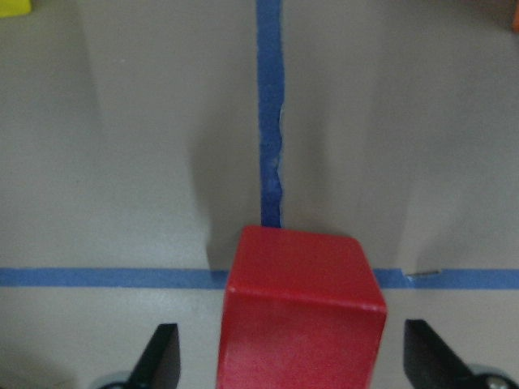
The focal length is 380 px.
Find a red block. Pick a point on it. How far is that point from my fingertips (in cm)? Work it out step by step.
Where the fingertips would meet: pixel (288, 330), depth ≈ 16.0 cm
Red block: pixel (303, 320), depth ≈ 11.3 cm
Forward = object depth - fingertip depth = 11.3 - 16.0 = -4.7 cm
Right of the fingertips ≈ 0.1 cm
Down from the fingertips ≈ -2.0 cm
Straight-line distance = √(forward² + right² + down²) = √((-4.7)² + 0.1² + (-2.0)²) = 5.1 cm
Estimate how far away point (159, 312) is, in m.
0.17
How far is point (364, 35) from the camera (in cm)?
13.2
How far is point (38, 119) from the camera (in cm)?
14.9
